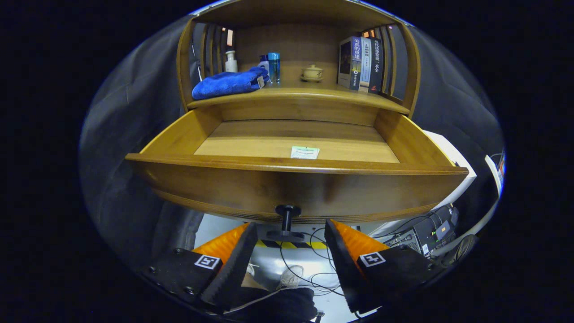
### Which one is less deep in the scene, the flat packet at 305,152 or the drawer at 296,168?
The drawer

### In this image, is the surface at 304,215 over 4 inches away from the camera?
Yes

### Does the surface at 347,249 or the surface at 360,214 sit farther from the camera?
The surface at 360,214

### What's the 3D distance the drawer at 296,168 to the flat packet at 305,152?
7.1 inches

### please estimate depth for the surface at 275,269
26.5 inches

### what depth is the surface at 405,194 at
5.1 inches

### From this vantage point, how far off is the surface at 218,242?
3.6 inches

### How far does the surface at 298,120 lie from the point of view of this shot?
15.4 inches

